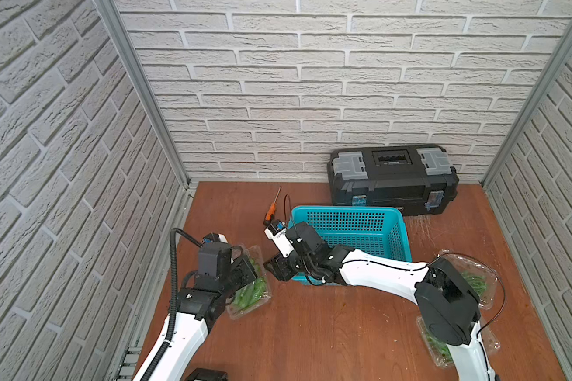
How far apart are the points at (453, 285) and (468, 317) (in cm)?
5.9
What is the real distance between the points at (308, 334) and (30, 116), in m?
0.78
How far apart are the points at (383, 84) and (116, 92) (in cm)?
75.5
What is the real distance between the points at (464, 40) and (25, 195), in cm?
107.5
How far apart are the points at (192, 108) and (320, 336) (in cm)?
81.7
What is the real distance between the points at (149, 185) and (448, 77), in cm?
99.2
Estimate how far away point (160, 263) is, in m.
1.05
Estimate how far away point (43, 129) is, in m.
0.62
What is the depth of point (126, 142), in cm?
90.0
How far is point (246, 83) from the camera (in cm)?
96.4
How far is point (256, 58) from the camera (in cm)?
91.3
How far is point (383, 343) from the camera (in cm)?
85.5
